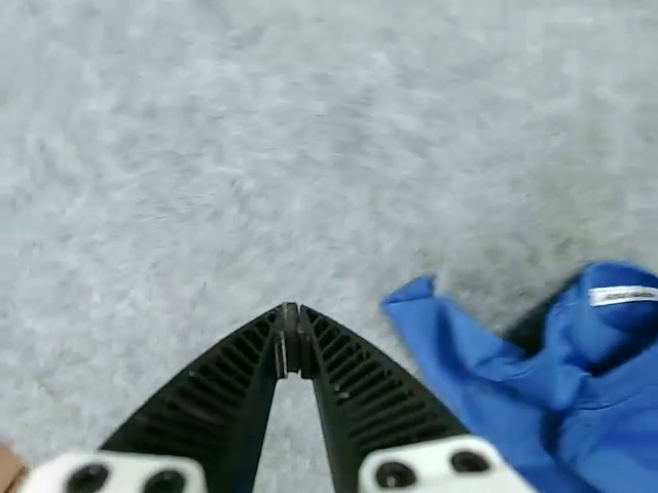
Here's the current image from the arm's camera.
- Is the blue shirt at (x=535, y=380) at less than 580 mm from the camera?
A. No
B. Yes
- B
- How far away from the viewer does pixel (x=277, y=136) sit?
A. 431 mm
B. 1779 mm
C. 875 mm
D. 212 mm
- D
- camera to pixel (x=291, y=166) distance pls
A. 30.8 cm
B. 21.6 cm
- B
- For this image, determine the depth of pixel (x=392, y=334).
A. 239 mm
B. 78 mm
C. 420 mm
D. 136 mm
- A
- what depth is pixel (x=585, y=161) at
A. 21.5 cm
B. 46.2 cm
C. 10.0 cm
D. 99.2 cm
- A
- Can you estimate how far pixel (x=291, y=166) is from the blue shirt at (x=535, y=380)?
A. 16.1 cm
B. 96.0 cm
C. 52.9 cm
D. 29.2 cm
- A
